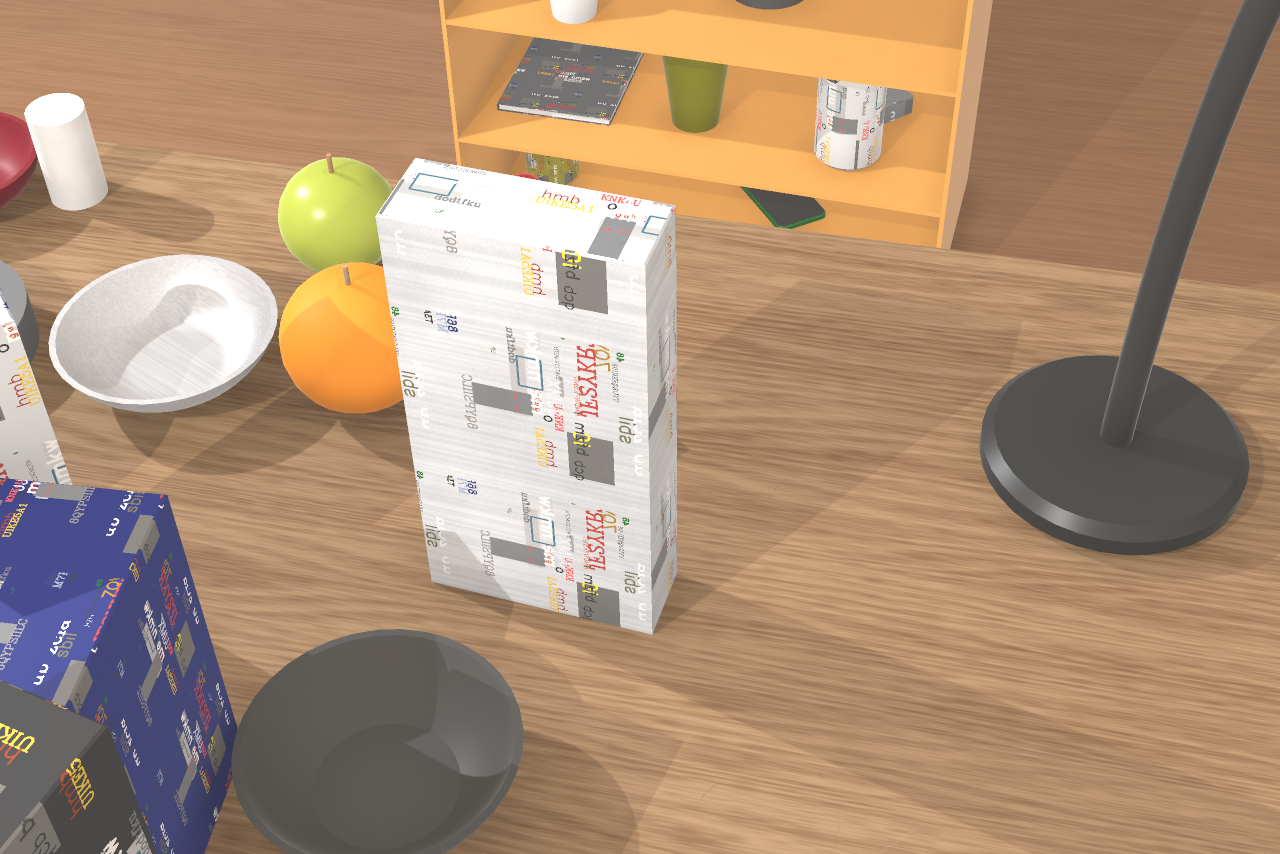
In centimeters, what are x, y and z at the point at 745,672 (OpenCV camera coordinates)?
(4.3, 9.9, 71.1)

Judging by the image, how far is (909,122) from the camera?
2.19 meters

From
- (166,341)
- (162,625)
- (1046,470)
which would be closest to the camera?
(162,625)

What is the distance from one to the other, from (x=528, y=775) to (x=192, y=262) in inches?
13.10

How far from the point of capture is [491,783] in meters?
0.66

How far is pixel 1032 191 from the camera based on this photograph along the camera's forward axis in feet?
7.77

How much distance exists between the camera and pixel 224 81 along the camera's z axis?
101.94 inches

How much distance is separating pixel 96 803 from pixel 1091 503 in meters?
0.44

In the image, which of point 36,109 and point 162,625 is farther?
point 36,109

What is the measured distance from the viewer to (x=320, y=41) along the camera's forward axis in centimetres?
266.1

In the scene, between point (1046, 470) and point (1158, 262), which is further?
point (1046, 470)

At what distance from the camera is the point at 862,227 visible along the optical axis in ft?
7.59

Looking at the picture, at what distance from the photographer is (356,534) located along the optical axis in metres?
0.77

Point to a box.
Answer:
(538, 386)

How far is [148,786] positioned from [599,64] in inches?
70.35

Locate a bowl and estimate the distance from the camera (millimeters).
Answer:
(378, 746), 683 millimeters

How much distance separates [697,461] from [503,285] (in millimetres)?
207

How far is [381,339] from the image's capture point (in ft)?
2.55

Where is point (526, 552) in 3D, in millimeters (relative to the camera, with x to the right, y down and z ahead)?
(-46, 51, 712)
